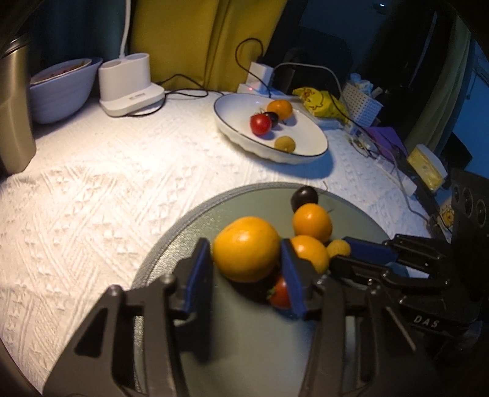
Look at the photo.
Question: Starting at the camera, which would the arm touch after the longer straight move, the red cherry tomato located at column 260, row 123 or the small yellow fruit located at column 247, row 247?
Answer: the red cherry tomato

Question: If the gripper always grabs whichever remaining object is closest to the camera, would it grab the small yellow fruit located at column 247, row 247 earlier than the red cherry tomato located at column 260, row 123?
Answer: yes

